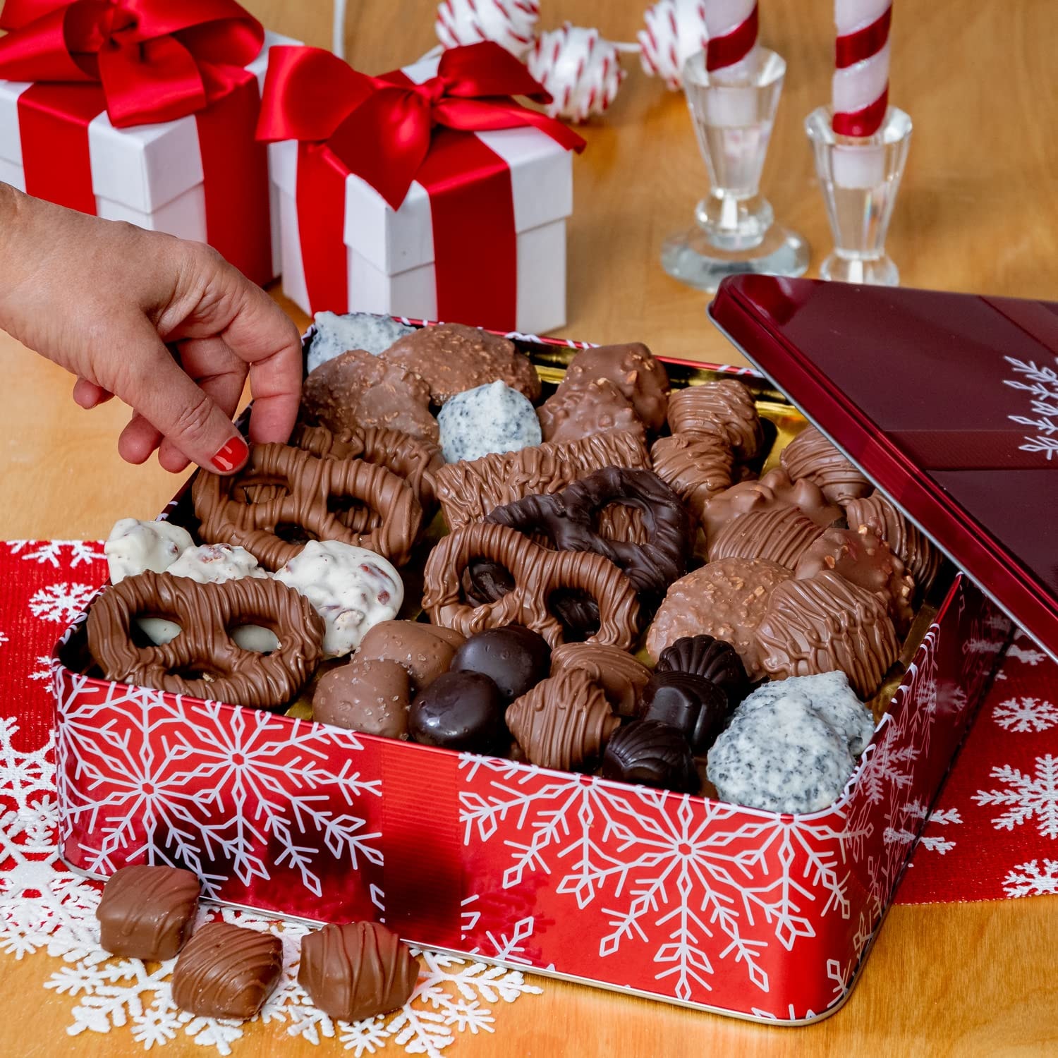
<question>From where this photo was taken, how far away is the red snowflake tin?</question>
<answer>Depth: 63.3 centimetres.</answer>
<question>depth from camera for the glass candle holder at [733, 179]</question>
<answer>Its depth is about 94.0 centimetres.</answer>
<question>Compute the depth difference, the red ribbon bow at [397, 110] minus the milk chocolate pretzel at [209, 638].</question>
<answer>19.3 centimetres farther.</answer>
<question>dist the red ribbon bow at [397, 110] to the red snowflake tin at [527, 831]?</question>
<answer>34.3 centimetres or so.</answer>
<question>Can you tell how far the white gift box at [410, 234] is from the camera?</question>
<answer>86.1 centimetres, roughly.</answer>
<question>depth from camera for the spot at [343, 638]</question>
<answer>Maybe 69.6 centimetres.</answer>
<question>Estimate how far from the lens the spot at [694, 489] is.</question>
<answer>It's 74.2 centimetres away.</answer>
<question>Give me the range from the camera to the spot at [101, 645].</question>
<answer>The depth is 66.7 centimetres.</answer>
